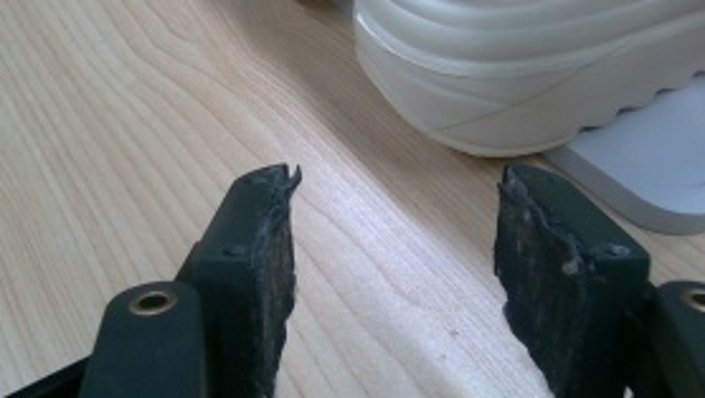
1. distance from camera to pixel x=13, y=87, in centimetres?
24 cm
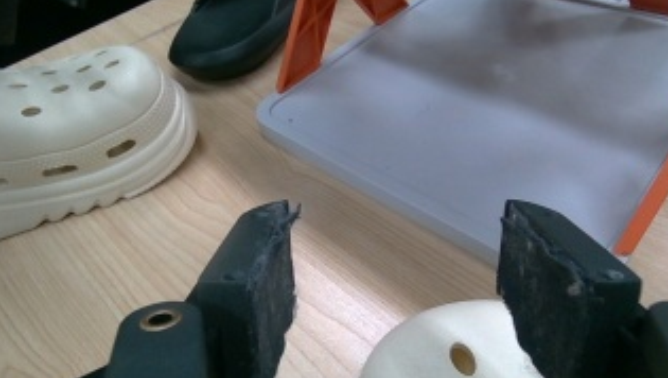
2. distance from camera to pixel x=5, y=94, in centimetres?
26 cm
